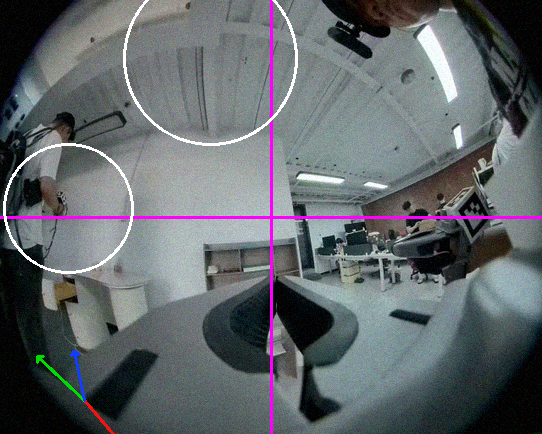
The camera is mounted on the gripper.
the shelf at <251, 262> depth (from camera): 3.9 feet
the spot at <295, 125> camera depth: 5.3 feet
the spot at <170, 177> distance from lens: 3.8 feet
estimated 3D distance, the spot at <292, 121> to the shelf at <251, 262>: 6.2 feet
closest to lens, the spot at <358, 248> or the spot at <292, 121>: the spot at <292, 121>
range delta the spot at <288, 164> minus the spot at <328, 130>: 2.8 feet
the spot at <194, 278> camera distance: 3.3 feet
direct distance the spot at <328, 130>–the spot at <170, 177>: 7.5 feet
